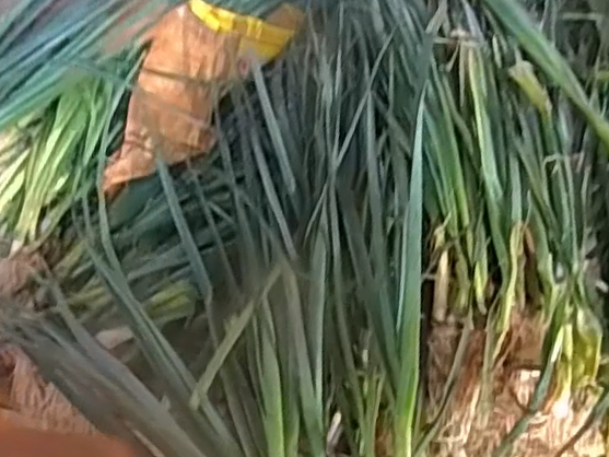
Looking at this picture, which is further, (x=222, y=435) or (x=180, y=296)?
(x=180, y=296)

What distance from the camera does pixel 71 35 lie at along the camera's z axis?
889 mm

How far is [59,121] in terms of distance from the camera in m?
0.889

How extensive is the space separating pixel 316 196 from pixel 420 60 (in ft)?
0.672

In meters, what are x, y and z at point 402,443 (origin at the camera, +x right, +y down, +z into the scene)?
(0.076, 0.165, 0.551)

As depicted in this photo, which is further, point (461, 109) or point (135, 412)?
point (461, 109)

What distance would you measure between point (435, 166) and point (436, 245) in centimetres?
8.9

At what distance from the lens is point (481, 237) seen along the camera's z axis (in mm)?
712

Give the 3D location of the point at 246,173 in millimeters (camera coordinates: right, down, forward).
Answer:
(-64, -61, 823)

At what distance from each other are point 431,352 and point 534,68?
1.357 feet

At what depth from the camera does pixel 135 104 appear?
906 millimetres

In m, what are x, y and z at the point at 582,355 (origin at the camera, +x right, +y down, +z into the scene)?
(0.263, 0.120, 0.679)

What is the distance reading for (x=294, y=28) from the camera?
1.001 meters

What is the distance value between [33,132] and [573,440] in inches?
26.97

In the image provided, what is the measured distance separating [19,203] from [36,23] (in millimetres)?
212

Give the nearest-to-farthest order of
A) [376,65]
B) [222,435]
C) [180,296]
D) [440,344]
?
[222,435] < [440,344] < [180,296] < [376,65]

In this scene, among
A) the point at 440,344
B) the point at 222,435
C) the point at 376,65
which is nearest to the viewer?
the point at 222,435

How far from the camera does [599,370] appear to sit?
68.8 cm

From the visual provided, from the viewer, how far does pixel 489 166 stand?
2.488 ft

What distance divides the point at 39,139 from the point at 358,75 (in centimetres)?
38.3

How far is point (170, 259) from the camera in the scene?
78.1 cm

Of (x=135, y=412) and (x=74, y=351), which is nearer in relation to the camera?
(x=135, y=412)

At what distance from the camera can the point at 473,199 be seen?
73.4 centimetres
